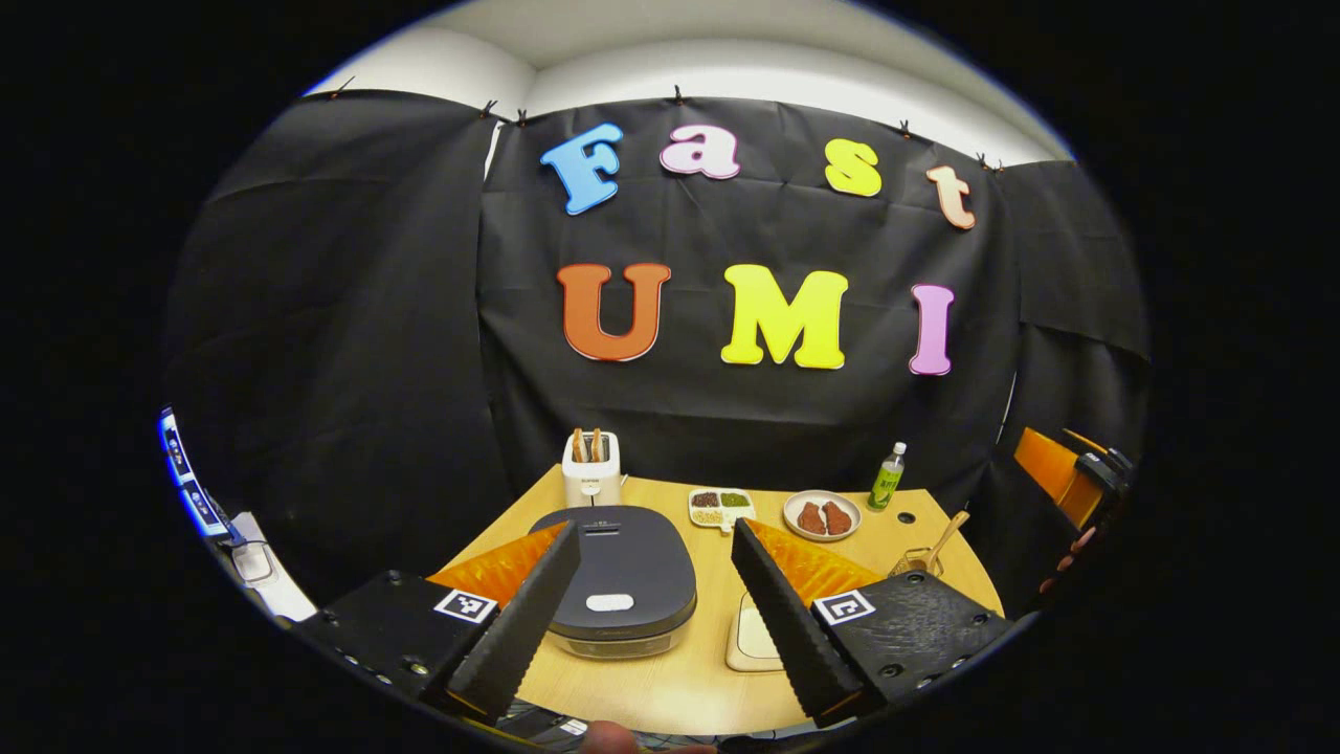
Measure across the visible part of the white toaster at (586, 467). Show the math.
Actual size ≈ 11.7 cm
Edge pixels: (561, 469), (620, 465)
Size in the image = sqrt((620 - 561)^2 + (469 - 465)^2) = 59 px
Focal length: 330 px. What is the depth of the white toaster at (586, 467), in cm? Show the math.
Depth = focal length * actual size / size in the image = 330 * 11.7 / 59 = 65.4 cm
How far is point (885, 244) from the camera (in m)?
0.727
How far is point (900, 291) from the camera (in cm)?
74.8
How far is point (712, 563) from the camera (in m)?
0.551
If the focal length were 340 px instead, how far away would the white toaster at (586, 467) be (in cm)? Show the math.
Depth = focal length * actual size / size in the image = 340 * 11.7 / 59 = 67.4 cm
